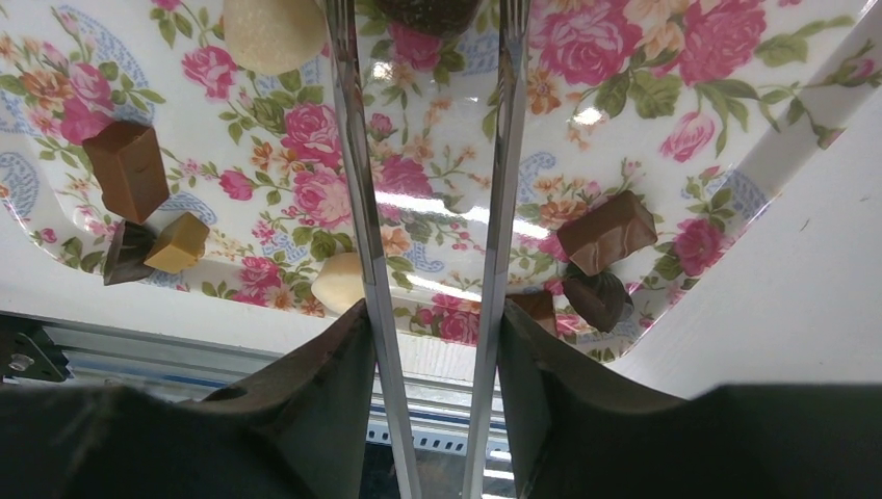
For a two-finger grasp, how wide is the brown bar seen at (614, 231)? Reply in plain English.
Somewhere near 22 mm.
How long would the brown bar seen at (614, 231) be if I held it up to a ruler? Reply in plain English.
35 mm, roughly.
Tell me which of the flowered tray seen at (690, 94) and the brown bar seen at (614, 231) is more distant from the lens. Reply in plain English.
Probably the brown bar.
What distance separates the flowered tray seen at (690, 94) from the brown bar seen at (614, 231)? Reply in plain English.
Around 55 mm.
